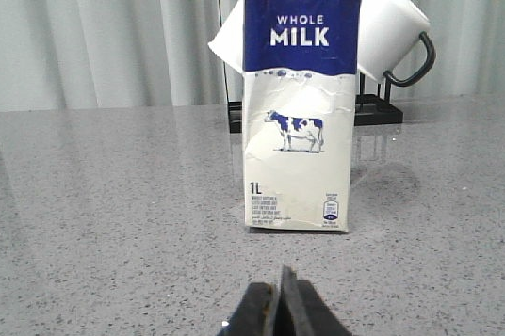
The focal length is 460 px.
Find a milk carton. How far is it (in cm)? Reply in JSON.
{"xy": [300, 56], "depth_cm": 28.3}
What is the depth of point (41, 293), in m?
0.273
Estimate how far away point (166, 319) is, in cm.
24.7
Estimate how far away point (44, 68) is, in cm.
70.6
